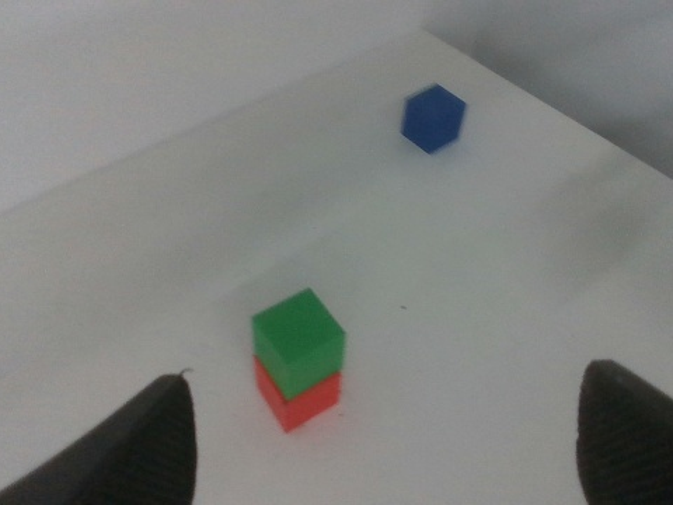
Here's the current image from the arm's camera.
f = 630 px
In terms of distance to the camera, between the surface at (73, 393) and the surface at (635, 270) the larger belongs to the surface at (635, 270).
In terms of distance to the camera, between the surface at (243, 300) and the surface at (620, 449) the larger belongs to the surface at (243, 300).
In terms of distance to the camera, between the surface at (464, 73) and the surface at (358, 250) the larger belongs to the surface at (464, 73).
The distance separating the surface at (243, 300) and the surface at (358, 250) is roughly 12.8 centimetres.
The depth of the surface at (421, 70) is 85.1 centimetres.
